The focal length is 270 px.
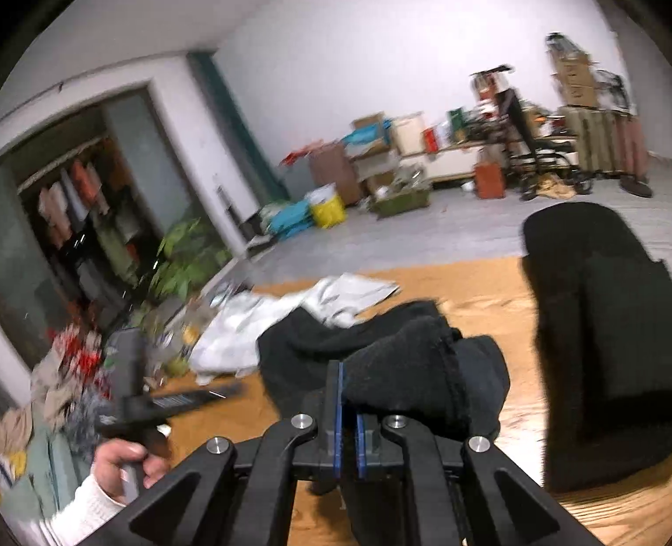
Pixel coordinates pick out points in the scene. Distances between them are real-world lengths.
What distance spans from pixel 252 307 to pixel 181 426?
354 mm

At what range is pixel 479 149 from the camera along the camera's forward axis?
69.07 inches

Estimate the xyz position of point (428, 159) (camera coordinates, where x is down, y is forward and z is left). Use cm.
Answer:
(-93.4, 198.9, -74.3)

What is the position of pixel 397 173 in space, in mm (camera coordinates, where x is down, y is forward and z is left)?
(-794, 2024, -485)

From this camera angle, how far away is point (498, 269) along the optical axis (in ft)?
1.66

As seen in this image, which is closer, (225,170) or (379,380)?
(379,380)

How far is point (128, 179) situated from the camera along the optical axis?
69.71 inches

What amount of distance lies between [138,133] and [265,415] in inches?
104.60

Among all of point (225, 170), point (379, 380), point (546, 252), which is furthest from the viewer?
point (225, 170)

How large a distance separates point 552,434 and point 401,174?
2.06m

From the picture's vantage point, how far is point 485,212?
5.239 feet

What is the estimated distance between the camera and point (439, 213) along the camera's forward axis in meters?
1.82

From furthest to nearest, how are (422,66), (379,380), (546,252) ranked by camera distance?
(422,66), (546,252), (379,380)

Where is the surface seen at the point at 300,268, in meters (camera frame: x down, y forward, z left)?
(-0.032, 1.898, 0.249)

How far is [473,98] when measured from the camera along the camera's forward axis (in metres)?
1.72

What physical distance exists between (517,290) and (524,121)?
155.2cm

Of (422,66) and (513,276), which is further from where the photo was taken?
(422,66)

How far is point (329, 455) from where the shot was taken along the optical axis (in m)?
0.07

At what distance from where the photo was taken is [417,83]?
1839 millimetres

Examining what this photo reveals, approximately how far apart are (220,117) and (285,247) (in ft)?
5.37

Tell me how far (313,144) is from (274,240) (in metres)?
1.03

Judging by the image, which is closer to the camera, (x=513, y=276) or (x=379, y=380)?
(x=379, y=380)

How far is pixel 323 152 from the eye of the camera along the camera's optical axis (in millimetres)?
2329
